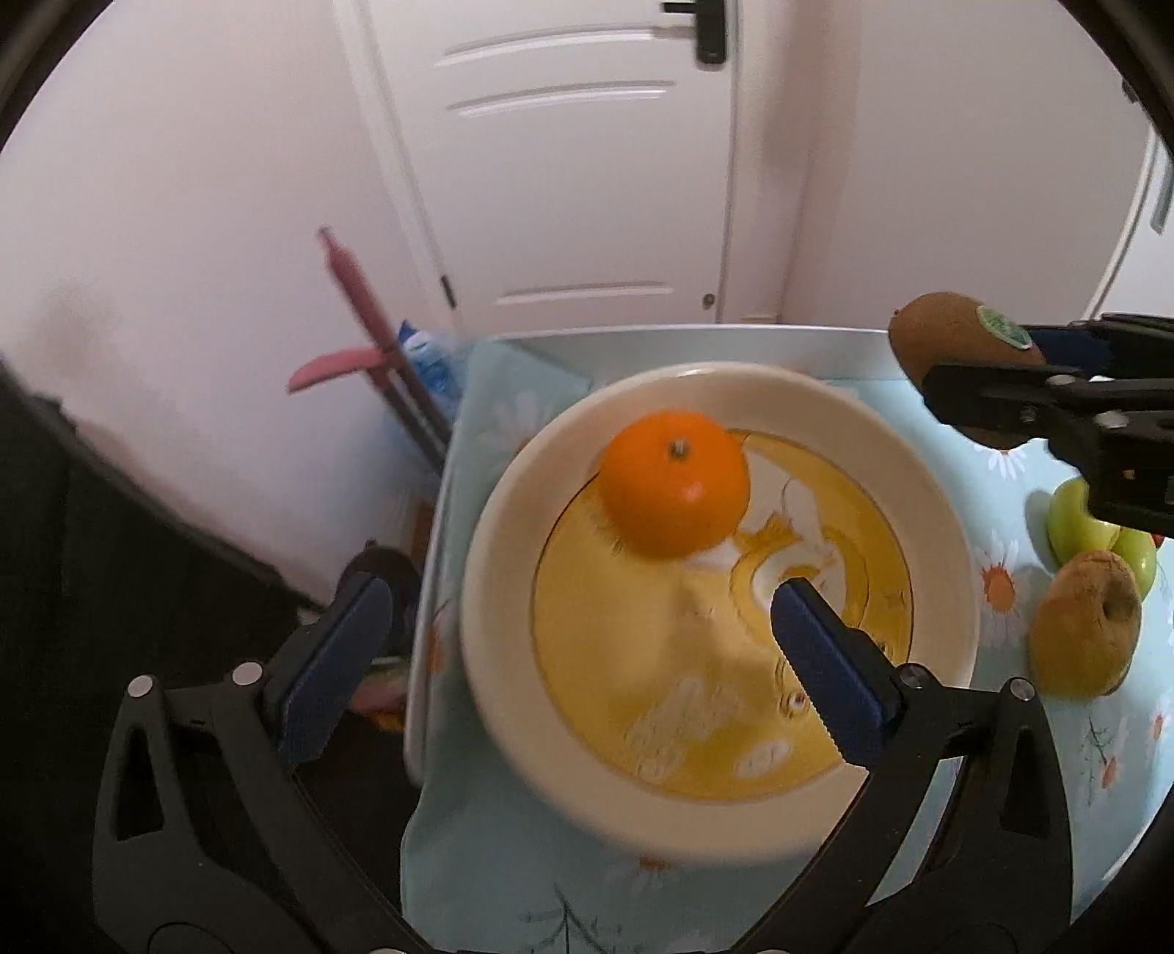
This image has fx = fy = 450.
Trimming the image upward from its lower edge, which of the orange at pixel [674, 475] or the kiwi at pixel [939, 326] is the last to be trimmed off? Return JSON.

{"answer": "the kiwi"}

Suppose the orange at pixel [674, 475] gets packed so it sits right over the kiwi. In the photo, does the orange at pixel [674, 475] move left or right? Return JSON.

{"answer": "right"}

If you're looking at the kiwi in the image and want to look at the orange at pixel [674, 475] next, which way do you shift your gaze, right or left? Return JSON.

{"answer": "left"}

If each object's y is its pixel distance from the top edge of the image, which is farther from zero, the orange at pixel [674, 475] or the kiwi? Return JSON.

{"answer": "the orange"}

